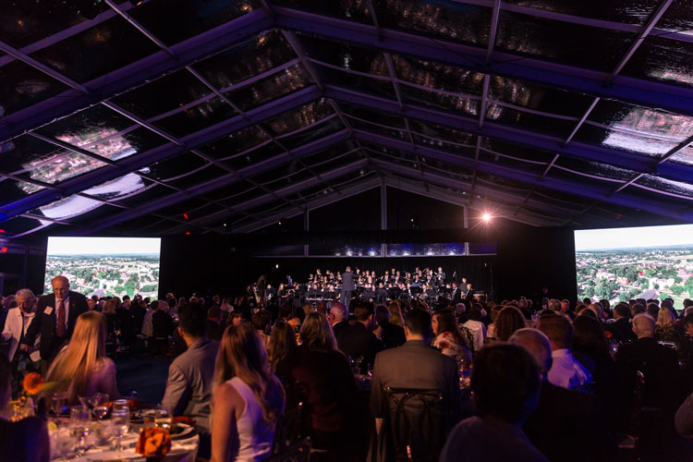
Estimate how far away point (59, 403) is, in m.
2.740
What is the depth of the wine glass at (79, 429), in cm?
252.1
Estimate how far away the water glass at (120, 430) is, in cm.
257.4
